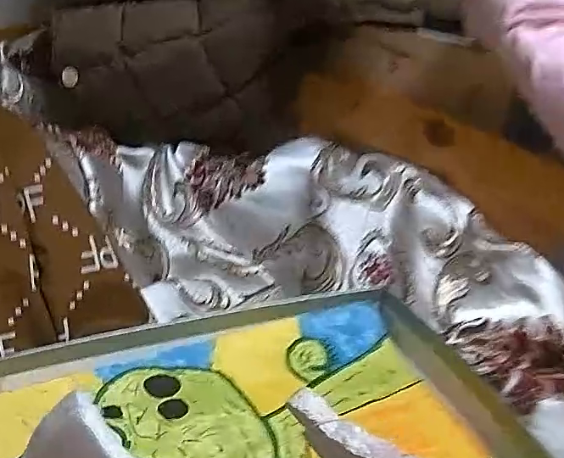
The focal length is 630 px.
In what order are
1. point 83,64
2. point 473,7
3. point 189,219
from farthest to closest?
point 83,64, point 189,219, point 473,7

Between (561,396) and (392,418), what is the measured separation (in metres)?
0.113

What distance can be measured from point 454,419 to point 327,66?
1.276 ft

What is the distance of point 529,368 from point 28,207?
36.7cm

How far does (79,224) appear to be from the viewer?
17.46 inches

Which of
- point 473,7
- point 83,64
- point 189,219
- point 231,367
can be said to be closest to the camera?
point 231,367

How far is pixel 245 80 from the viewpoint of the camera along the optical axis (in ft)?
2.071

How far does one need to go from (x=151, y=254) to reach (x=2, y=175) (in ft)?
0.531

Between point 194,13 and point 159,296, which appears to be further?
point 194,13

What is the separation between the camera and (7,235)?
16.23 inches

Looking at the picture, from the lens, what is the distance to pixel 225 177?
0.613 m

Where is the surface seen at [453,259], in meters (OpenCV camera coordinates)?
(0.140, 0.020, 0.503)

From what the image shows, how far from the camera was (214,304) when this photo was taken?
505 millimetres

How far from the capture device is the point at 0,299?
0.401 meters

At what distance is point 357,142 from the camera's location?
23.78 inches

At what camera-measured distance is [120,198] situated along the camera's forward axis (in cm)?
59.3

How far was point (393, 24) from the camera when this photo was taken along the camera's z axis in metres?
0.533

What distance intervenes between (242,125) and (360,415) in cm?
36.1

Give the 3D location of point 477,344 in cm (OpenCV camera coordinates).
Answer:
(14.5, 7.9, 44.2)

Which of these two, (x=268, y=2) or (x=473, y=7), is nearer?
(x=473, y=7)

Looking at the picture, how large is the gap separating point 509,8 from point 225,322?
0.332 m

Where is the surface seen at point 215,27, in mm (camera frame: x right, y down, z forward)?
(-59, -206, 611)
